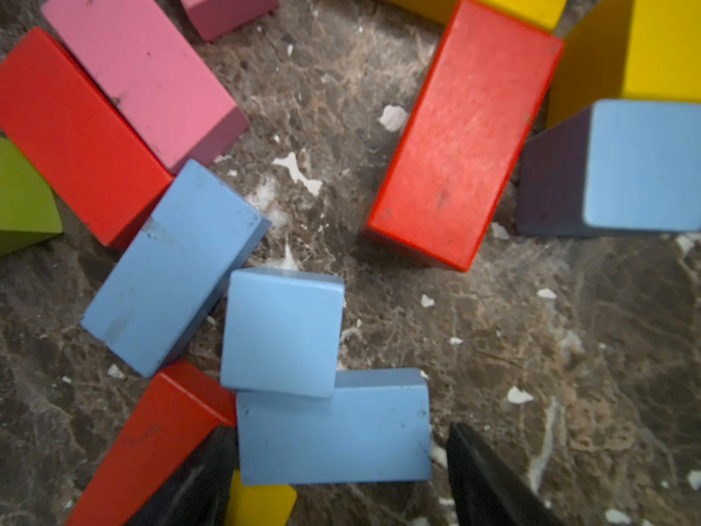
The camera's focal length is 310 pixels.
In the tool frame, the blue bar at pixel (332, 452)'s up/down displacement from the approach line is 0.005 m down.
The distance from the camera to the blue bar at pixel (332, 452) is 0.096 m.
